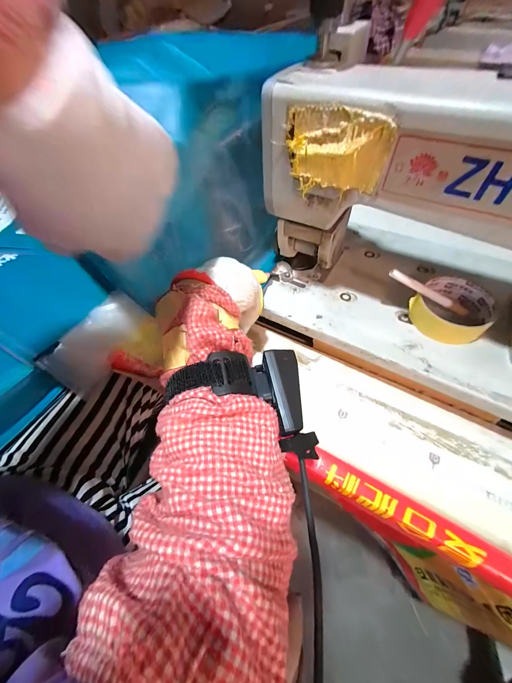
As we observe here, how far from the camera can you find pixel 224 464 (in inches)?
5.71

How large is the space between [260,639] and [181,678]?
0.038 m

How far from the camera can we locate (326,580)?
77.3 cm

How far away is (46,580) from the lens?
0.162 meters

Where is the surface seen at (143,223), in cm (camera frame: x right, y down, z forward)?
(-6.6, -6.9, 15.5)

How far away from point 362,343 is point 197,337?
206 millimetres

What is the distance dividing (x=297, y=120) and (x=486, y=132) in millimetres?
138

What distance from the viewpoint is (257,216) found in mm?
418

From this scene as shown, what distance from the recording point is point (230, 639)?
0.328 ft

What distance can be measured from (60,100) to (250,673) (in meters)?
0.212

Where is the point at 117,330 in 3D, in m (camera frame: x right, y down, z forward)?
(-0.198, -0.016, 0.375)

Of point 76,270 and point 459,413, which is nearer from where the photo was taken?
point 459,413

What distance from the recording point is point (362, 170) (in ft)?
0.734

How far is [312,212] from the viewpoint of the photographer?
0.288 m

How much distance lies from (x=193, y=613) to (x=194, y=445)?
0.068 m

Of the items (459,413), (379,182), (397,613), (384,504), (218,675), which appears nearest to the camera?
(218,675)

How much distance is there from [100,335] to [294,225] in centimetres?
30.0

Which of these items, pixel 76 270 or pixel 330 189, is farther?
pixel 76 270

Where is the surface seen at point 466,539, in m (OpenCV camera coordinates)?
(0.191, 0.179, 0.238)

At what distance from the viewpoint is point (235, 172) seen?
1.329 ft

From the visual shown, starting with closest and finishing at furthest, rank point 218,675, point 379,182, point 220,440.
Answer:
point 218,675, point 220,440, point 379,182

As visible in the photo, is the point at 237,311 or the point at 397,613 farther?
the point at 397,613

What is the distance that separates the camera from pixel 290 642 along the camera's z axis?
0.361 metres
